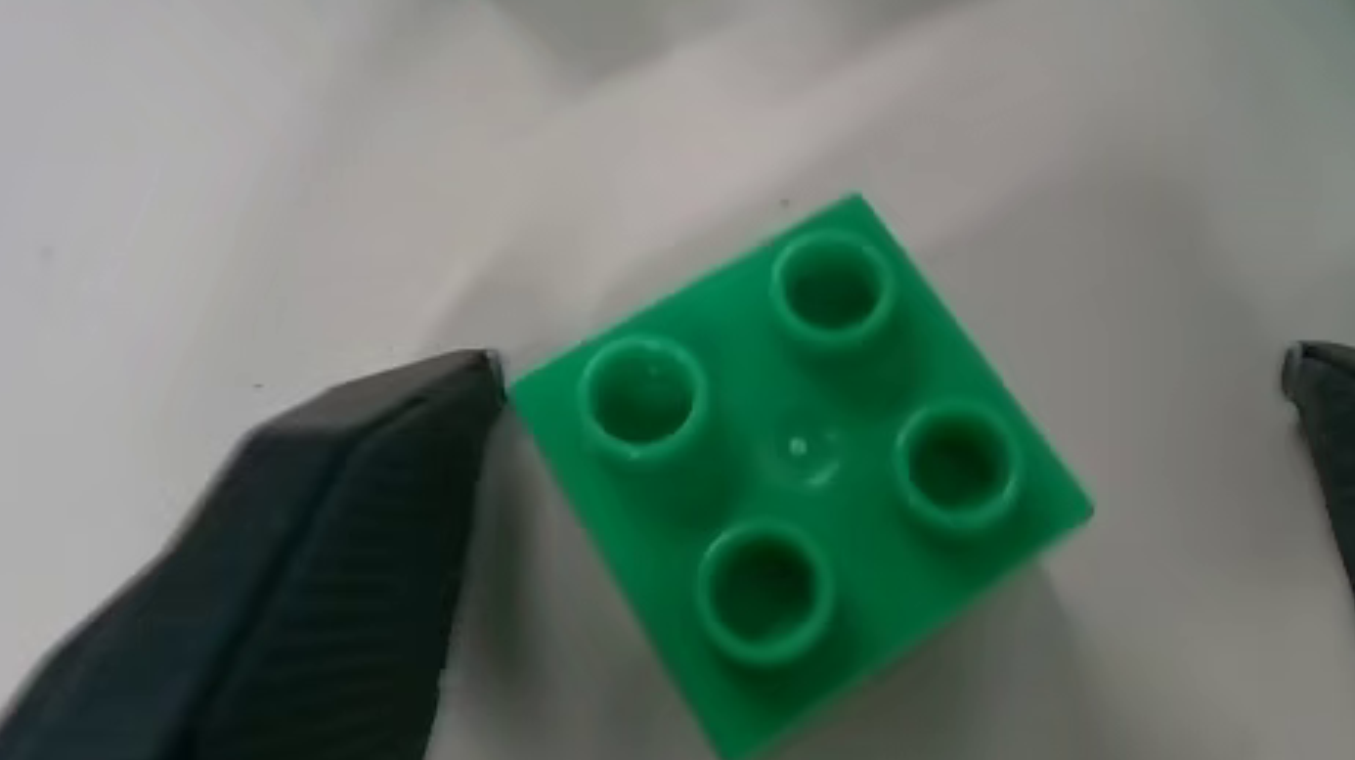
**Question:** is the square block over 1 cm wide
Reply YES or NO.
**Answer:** YES

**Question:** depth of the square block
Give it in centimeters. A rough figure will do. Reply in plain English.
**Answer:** Approximately 8 cm.

